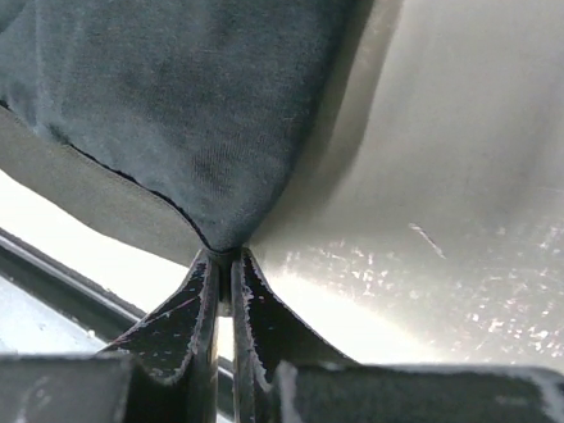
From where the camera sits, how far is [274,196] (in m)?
0.13

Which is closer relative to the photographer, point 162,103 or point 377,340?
point 162,103

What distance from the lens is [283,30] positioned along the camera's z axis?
0.10m

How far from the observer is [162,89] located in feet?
0.41

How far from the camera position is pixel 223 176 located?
128 millimetres

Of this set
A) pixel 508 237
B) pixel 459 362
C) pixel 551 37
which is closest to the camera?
pixel 551 37

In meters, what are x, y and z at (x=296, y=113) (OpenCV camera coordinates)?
(0.003, -0.022, 0.113)

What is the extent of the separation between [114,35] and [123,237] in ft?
0.27

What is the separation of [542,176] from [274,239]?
71 mm

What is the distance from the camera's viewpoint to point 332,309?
15.3 cm

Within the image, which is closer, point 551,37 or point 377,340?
point 551,37

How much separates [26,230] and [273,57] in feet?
0.54

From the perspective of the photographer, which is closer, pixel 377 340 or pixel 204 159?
pixel 204 159

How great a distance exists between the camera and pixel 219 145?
12.4 cm

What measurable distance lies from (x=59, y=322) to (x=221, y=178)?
173mm

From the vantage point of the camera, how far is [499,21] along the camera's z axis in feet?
0.30

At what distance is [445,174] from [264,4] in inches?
2.10

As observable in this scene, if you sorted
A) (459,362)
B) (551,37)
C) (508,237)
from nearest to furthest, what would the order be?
(551,37) → (508,237) → (459,362)

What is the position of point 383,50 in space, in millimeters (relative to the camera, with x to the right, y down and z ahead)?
(21, -33, 103)

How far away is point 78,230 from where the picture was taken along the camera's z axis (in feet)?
0.64

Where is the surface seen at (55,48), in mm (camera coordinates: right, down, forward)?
(-62, -45, 131)

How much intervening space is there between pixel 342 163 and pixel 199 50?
0.142 ft

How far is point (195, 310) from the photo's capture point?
0.10 m
